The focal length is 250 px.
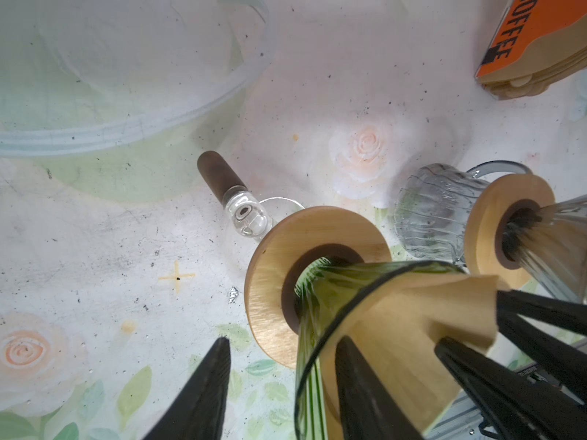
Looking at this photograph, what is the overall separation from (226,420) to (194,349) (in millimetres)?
97

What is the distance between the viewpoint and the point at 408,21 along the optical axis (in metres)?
0.274

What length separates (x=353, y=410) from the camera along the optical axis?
76mm

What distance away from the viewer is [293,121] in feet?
0.830

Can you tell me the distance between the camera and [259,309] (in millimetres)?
144

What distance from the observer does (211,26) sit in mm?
214

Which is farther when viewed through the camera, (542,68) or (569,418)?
(542,68)

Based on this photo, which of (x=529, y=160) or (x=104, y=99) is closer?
(x=104, y=99)

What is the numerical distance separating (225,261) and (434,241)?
221mm

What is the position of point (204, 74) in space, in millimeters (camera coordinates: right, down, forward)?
(-81, -124, 219)

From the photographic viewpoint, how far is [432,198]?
10.58 inches

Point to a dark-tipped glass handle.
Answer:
(215,171)

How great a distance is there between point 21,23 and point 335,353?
11.73 inches

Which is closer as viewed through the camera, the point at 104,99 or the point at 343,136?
the point at 104,99

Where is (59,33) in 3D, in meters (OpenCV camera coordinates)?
(-0.183, -0.136, 0.181)

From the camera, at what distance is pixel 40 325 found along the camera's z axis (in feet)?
0.704

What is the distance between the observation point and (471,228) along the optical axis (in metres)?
0.216

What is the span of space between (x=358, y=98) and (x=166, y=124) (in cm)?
19.9
